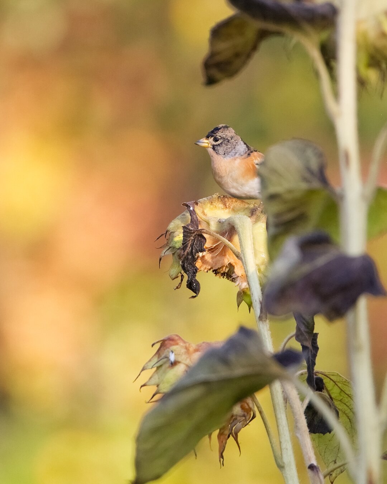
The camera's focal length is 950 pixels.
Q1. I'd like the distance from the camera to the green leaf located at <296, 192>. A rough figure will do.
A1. 66 centimeters

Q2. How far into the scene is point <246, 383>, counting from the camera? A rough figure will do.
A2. 65 centimeters

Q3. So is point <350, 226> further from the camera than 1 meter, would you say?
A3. No

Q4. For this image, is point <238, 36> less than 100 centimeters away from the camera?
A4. Yes

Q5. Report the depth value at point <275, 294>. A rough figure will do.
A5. 60 centimeters

